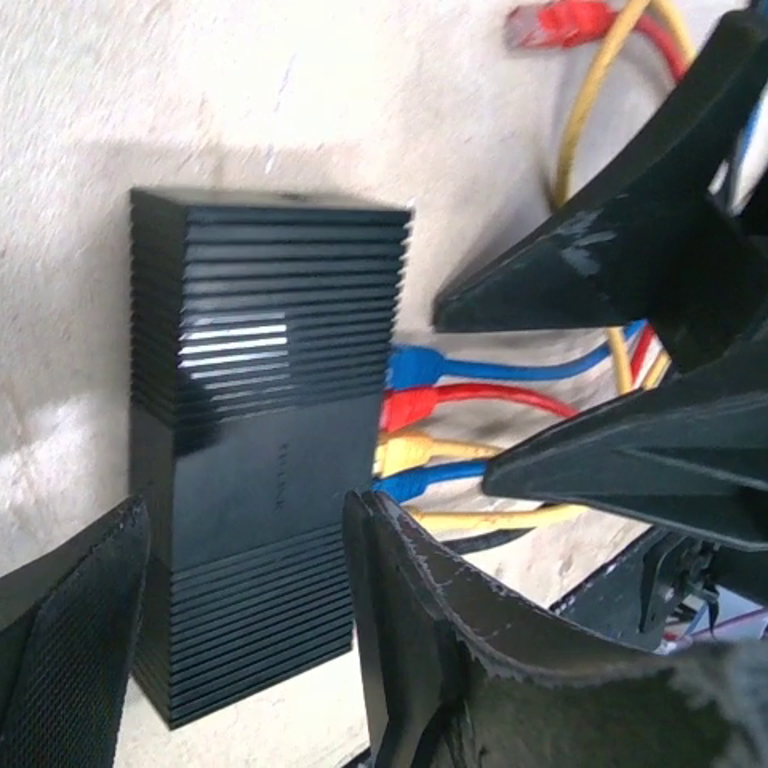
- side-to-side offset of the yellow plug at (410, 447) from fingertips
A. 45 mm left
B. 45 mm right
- B.
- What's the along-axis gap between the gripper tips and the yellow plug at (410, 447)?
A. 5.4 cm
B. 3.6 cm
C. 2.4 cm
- A.
